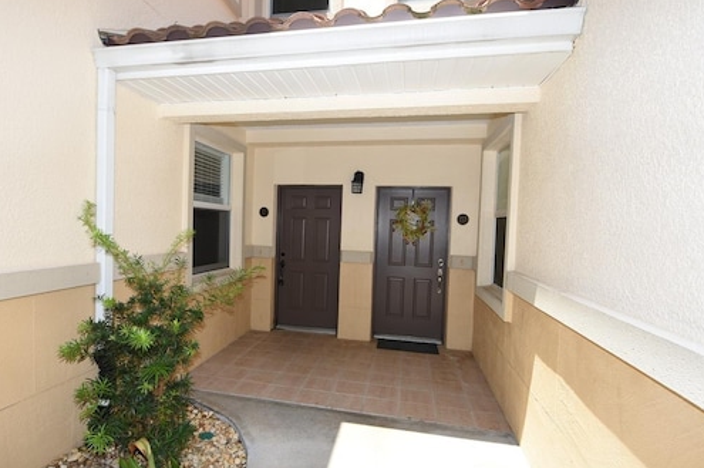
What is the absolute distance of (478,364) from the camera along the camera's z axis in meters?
4.50

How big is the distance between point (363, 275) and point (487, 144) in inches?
90.5

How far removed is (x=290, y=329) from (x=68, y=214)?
3.80 meters

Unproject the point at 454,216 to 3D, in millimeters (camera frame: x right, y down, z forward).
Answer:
(1353, -217, 5191)

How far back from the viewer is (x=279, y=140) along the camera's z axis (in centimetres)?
484

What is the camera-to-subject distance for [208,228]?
4.57 m

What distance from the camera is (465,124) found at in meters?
4.43

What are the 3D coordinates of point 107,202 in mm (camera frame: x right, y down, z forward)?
(-1819, -230, 2563)

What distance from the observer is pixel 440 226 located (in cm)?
533

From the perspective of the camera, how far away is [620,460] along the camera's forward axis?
1.57m

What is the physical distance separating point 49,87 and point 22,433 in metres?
2.12

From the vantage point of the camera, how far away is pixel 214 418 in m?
2.88

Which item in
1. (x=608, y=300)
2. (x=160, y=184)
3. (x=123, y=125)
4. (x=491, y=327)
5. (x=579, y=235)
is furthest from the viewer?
(x=491, y=327)

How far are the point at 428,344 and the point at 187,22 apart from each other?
4880mm

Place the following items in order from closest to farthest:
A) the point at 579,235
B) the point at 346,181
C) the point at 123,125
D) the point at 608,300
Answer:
the point at 608,300, the point at 579,235, the point at 123,125, the point at 346,181

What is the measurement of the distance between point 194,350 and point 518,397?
8.03 feet

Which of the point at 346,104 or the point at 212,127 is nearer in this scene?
the point at 346,104

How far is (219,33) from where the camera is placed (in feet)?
7.97

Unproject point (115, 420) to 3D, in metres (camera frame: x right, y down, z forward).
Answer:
(-1.44, 1.14, 2.06)

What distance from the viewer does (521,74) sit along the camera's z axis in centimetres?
268

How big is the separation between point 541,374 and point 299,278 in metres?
3.74

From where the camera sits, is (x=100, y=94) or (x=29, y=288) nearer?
(x=29, y=288)

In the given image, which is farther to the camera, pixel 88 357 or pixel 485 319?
pixel 485 319
